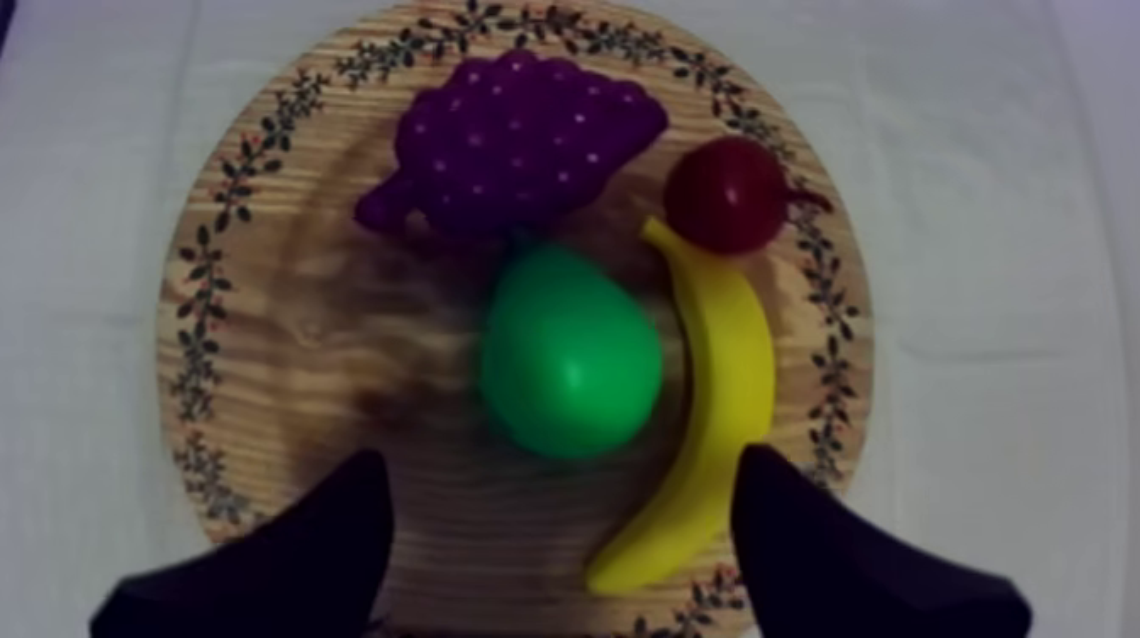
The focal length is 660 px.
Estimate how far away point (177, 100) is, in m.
0.236
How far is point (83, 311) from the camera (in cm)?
21.9
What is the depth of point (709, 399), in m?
0.243
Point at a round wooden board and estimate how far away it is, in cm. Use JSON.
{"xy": [323, 316], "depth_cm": 24.1}
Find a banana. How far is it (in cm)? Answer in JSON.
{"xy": [679, 521], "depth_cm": 23.3}
